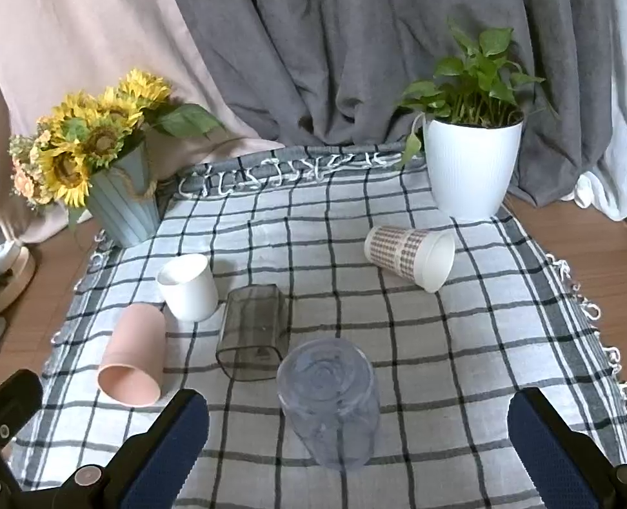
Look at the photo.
What's the camera depth reading for the surface at x=216, y=249?
59.0 cm
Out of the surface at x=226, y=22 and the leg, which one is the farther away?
no leg in view
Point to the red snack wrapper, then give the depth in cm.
not in frame
Depth to the white potted plant, please.
45.6 cm
Where in the image do you see a checked cloth, and how far from the camera (in cm)?
x=453, y=353, 38.4 cm
